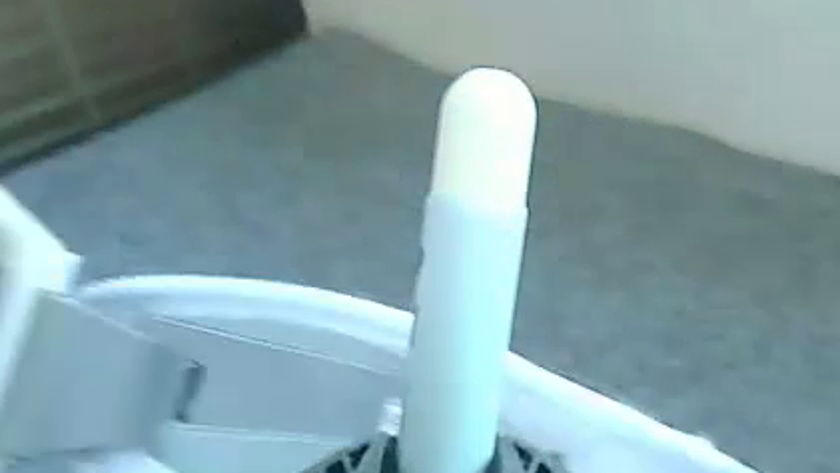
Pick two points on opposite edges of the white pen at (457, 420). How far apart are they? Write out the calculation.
Actual span ≈ 1.3 cm
Edges: (401, 413), (498, 425)
Span in the image = √((498 − 401)² + (425 − 413)²) = 98 px
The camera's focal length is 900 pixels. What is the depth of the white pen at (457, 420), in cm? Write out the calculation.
Distance = focal length × actual span / span in the image = 900 × 1.3 / 98 = 11.9 cm
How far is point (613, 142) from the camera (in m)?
0.553
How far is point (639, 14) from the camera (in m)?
0.537
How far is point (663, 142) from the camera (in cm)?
54.7
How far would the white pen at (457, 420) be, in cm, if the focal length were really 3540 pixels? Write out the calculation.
Distance = focal length × actual span / span in the image = 3540 × 1.3 / 98 = 47.0 cm
